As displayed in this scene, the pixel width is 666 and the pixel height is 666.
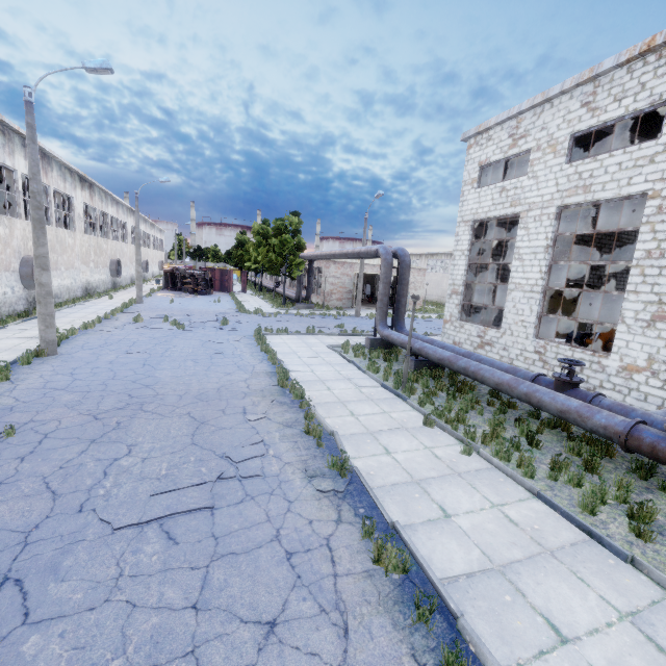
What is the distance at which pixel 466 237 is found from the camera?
17.1 m

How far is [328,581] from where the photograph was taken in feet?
13.9

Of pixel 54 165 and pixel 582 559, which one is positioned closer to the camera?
pixel 582 559

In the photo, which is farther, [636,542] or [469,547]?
[636,542]

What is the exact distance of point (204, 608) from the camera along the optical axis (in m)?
3.78

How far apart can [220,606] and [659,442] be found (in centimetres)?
790

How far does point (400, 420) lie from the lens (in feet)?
29.8

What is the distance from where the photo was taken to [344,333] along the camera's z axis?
20734 mm

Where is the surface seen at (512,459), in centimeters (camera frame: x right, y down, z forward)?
(406, 286, 752)

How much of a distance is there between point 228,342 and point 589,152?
2138cm

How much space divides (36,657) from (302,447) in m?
4.70

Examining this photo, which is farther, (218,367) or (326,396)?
(218,367)

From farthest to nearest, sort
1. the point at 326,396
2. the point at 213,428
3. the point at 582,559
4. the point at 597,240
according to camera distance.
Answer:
the point at 597,240
the point at 326,396
the point at 213,428
the point at 582,559

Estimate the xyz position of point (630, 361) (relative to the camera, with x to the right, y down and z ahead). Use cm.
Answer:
(932, 90, 1045)

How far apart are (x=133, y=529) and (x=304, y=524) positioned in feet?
8.06

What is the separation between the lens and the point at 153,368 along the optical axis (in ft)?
38.7

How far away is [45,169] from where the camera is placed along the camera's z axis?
21297mm

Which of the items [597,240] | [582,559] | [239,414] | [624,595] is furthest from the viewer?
[597,240]

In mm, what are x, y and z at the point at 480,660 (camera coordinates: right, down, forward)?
(1528, 3396, 3455)

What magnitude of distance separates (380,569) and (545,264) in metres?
13.0

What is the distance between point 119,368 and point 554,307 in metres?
25.8

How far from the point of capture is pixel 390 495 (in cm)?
596

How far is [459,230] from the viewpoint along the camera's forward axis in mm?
17656
